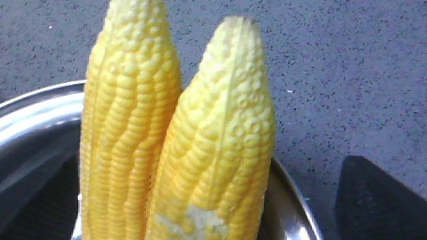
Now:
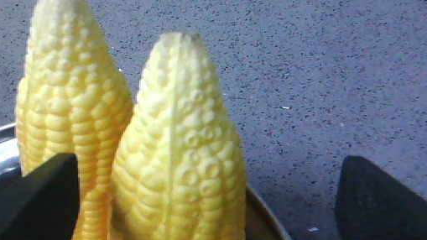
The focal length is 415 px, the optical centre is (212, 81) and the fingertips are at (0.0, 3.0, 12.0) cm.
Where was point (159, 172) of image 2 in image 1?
[215, 125]
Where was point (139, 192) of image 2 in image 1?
[196, 140]
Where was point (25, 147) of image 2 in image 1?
[94, 101]
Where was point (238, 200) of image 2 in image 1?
[268, 155]
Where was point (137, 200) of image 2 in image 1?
[194, 146]
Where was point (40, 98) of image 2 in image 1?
[115, 61]
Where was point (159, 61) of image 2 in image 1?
[224, 38]
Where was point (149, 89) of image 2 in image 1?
[213, 60]
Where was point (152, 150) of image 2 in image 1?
[209, 108]
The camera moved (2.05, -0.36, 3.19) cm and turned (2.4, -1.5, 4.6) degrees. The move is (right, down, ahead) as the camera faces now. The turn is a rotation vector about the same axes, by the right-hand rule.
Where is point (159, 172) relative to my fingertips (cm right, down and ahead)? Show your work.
Same point in image 1: (215, 125)
Lens distortion: small
Corrected for the turn = (215, 125) rotated by (-2.4, 1.5, -4.6) degrees = (230, 142)
Shift in x = 230 - 159 = 71 px
Pixels from centre = 230 - 212 = 18 px
Depth = (focal length * move right - pixels from centre * move ahead) / shift = (415 * 2.05 - 18 * 3.19) / 71 = (850.75 - 57.42) / 71 = 793.33 / 71 = 11.2 cm
Right of the camera = (x - centre x) * depth / focal length = (159 - 212) * 11.2 / 415 = -1.4 cm
Down from the camera = (y - centre y) * depth / focal length = (172 - 81) * 11.2 / 415 = 2.5 cm
From the fingertips = (right, down, depth) - fingertips = (-1.4, 2.5, 11.2) - (0.0, 3.0, 12.0) = (-1.4, -0.5, -0.8) cm
Between the fingers? yes
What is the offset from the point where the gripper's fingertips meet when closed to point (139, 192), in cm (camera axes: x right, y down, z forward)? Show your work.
Same point in image 1: (196, 140)
Lens distortion: small
Corrected for the turn = (196, 140) rotated by (-2.4, 1.5, -4.6) degrees = (212, 158)
Shift in x = 212 - 139 = 73 px
Pixels from centre = 212 - 212 = 0 px
Depth = (focal length * move right - pixels from centre * move ahead) / shift = (415 * 2.05 - 0 * 3.19) / 73 = (850.75 - 0) / 73 = 850.75 / 73 = 11.7 cm
Right of the camera = (x - centre x) * depth / focal length = (139 - 212) * 11.7 / 415 = -2.1 cm
Down from the camera = (y - centre y) * depth / focal length = (192 - 81) * 11.7 / 415 = 3.1 cm
From the fingertips = (right, down, depth) - fingertips = (-2.1, 3.1, 11.7) - (0.0, 3.0, 12.0) = (-2.1, 0.1, -0.3) cm
Between the fingers? maybe
